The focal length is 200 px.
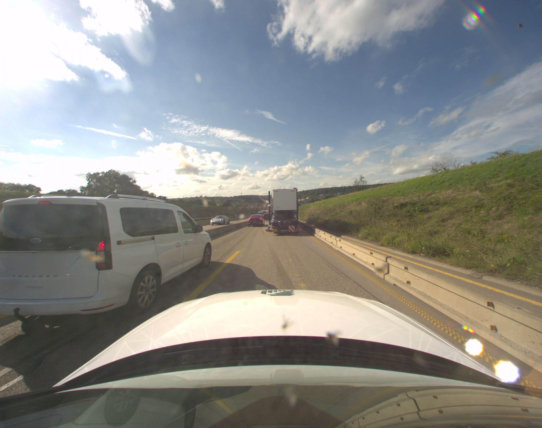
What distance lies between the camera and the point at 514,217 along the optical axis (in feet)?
27.7

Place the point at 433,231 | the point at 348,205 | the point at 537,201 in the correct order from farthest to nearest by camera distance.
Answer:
1. the point at 348,205
2. the point at 433,231
3. the point at 537,201

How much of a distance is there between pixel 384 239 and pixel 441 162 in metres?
54.5

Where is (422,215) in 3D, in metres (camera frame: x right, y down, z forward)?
(9.71, 0.21, 13.33)

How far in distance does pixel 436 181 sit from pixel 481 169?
162 inches

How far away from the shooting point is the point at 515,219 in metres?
8.34

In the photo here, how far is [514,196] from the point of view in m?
9.24

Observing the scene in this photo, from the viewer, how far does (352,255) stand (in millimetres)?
6645

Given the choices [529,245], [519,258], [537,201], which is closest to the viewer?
[519,258]

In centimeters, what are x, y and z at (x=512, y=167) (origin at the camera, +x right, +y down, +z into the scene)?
(1678, -319, 1432)

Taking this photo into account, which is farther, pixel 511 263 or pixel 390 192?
pixel 390 192

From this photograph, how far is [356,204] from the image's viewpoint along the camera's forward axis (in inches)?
1345

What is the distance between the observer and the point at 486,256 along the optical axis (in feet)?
17.4

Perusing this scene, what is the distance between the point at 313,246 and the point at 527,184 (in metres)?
10.3

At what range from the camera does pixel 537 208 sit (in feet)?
26.2

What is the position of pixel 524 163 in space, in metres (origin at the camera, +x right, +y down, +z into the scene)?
(17.13, -3.34, 13.92)

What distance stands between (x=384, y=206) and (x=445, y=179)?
5.99 metres

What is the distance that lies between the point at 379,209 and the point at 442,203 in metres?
4.82

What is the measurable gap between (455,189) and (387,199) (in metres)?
8.84

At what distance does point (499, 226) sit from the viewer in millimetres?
8392

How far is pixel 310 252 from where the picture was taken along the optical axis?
7.84 m

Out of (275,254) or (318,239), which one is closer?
(275,254)

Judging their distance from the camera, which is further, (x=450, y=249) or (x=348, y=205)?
(x=348, y=205)
